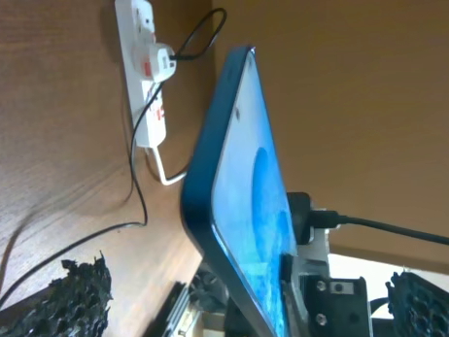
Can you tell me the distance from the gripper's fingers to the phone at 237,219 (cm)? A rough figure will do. 3 centimeters
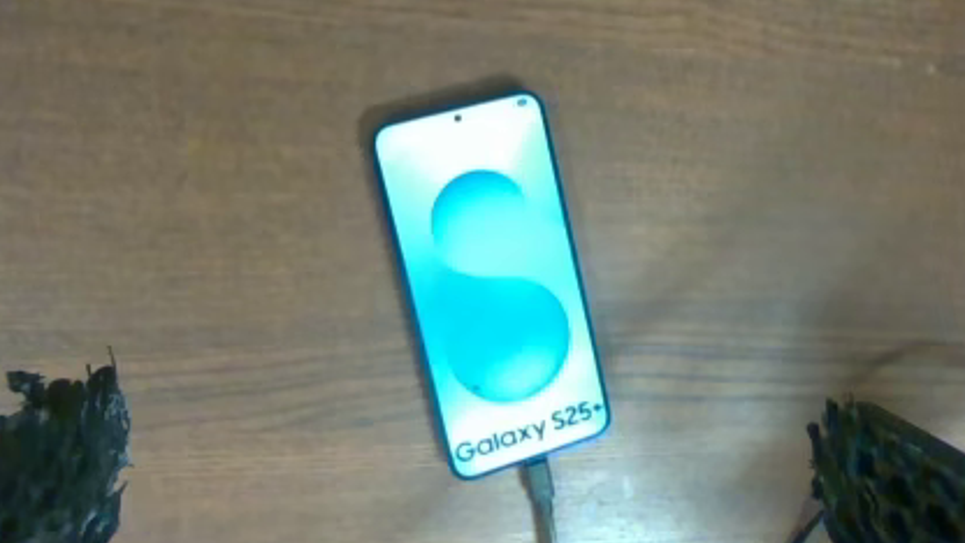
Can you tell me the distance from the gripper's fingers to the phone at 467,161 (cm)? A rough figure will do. 22 centimeters
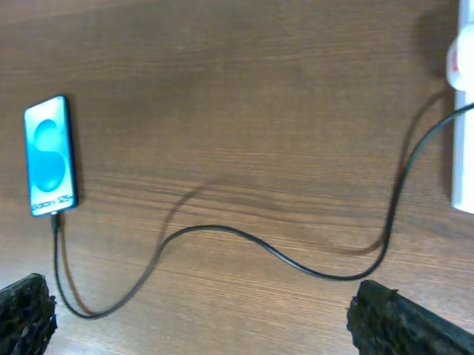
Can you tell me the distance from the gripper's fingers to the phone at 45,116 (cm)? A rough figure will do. 43 centimeters
